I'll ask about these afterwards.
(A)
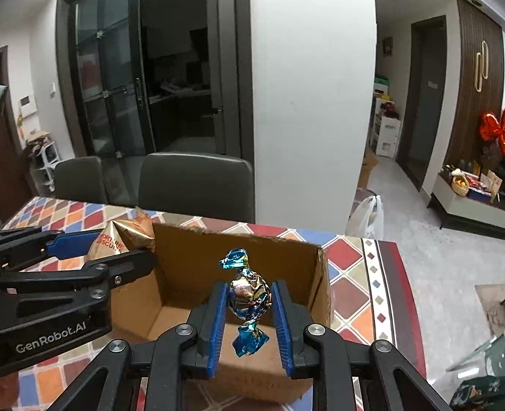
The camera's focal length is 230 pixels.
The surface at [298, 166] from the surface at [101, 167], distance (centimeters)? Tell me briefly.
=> Somewhere around 96.4 cm.
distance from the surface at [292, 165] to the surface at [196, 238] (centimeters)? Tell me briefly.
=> I get 103.6 cm.
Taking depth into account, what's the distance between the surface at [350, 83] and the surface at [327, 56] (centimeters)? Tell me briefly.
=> My estimate is 16.8 cm.
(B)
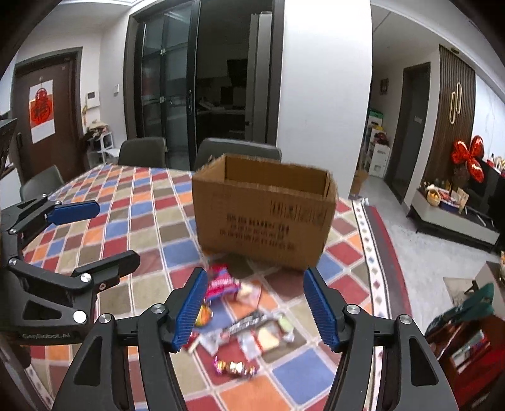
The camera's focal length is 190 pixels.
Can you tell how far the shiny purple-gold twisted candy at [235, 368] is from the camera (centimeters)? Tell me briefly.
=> Somewhere near 18.6 cm.
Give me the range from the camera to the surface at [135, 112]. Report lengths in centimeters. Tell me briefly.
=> Around 151.6 cm.
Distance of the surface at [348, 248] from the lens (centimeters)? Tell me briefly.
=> Approximately 39.7 cm.
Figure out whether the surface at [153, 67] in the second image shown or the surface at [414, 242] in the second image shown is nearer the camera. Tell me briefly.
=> Should be the surface at [153, 67] in the second image shown.
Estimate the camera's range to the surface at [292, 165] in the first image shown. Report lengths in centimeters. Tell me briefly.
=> It's 122.7 cm away.
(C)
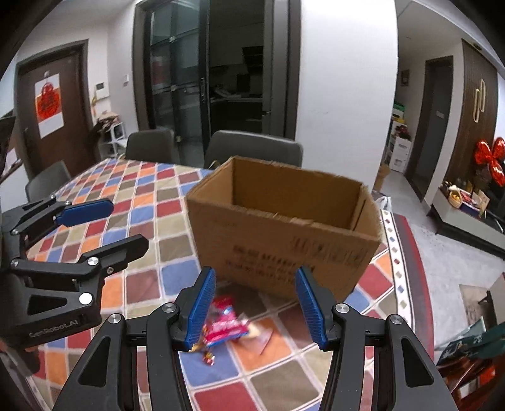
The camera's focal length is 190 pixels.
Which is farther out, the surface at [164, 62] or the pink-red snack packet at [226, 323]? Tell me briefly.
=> That's the surface at [164, 62].
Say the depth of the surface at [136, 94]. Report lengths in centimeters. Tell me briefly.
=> Around 135.6 cm.
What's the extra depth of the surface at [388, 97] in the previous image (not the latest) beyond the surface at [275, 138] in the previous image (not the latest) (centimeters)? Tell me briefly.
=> 121.0 cm.
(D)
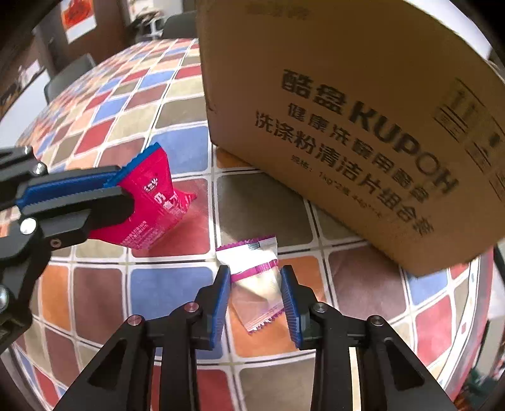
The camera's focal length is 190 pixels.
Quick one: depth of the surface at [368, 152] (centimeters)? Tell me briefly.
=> I'd say 8.2 cm.
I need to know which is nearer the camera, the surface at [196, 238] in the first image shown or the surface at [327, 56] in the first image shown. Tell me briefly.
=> The surface at [196, 238] in the first image shown is nearer the lens.
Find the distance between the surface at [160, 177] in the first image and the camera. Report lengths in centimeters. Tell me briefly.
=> Somewhere near 62.2 cm.
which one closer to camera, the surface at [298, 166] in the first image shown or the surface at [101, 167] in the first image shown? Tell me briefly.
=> That would be the surface at [101, 167] in the first image shown.
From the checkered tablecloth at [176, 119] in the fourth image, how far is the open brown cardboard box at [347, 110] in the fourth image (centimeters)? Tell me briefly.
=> 20.0 cm or so.
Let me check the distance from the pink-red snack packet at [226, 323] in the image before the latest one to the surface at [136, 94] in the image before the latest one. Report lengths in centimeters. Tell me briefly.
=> About 208.3 cm, straight-line.
